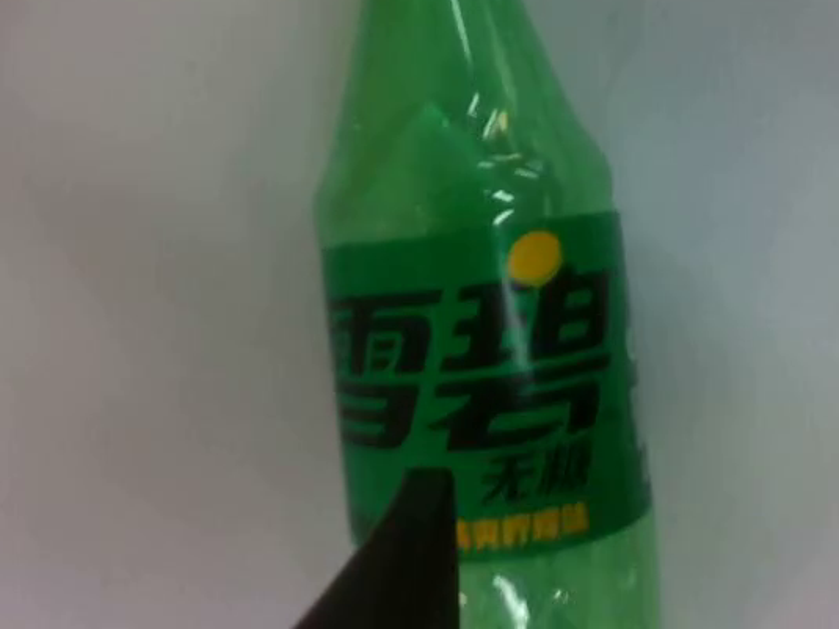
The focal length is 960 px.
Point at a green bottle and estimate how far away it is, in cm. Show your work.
Location: (468, 221)
Edges: (324, 272), (620, 239)
Apparent span = √((620 - 324)² + (272 - 239)²) = 298 px
Actual span ≈ 5.8 cm
Depth = focal length × actual span / apparent span = 960 × 5.8 / 298 = 18.7 cm
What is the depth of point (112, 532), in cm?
22.7
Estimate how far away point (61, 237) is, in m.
0.226
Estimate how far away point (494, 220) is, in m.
0.174
